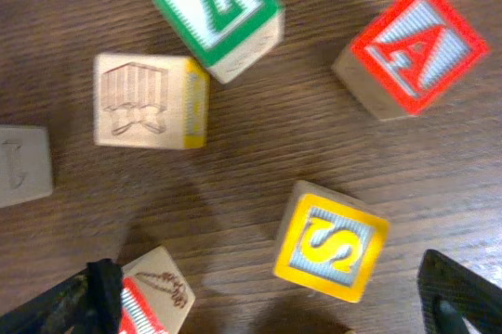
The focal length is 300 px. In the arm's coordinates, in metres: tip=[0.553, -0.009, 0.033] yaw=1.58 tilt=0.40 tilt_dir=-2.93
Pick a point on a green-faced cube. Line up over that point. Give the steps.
Green-faced cube: at (230, 29)
Where the gripper would land: (265, 238)
Error right in the image ≈ -0.010 m
Error up in the image ≈ 0.078 m
Image right, in the arm's axes = (cos(yaw), sin(yaw)) = (cos(1.58), sin(1.58)) = (-0.009, 1.000)
Image up, in the arm's axes = (-sin(yaw), cos(yaw)) = (-1.000, -0.009)
Move = error right × image right + error up × image up = -0.010 × (-0.009, 1.000) + 0.078 × (-1.000, -0.009) = (-0.078, -0.011) m
Goal = tip + move = (0.553, -0.009) + (-0.078, -0.011) = (0.475, -0.020) m
Length of the move = √((-0.078)² + (-0.011)²) = 0.079 m
Lined up before moving (within 0.02 m)? 0.079 ≥ 0.02, so no
